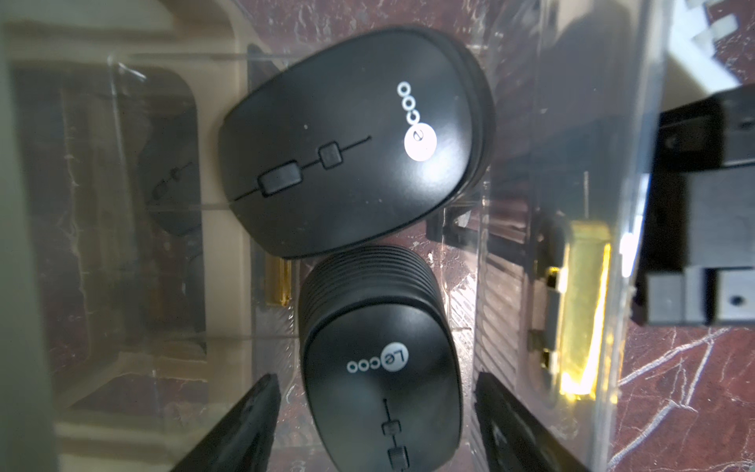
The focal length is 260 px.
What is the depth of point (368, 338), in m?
0.09
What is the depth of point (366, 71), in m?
0.08
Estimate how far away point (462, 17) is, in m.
0.18
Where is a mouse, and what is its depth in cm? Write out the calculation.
Position in the image: (378, 359)
Endpoints: (302, 374), (454, 348)
Size in the image = sqrt((454 - 302)^2 + (374 - 348)^2) = 154 px
Physical size: about 5.6 cm
Distance from the camera = focal length * physical size / size in the image = 260 * 5.6 / 154 = 9.5 cm
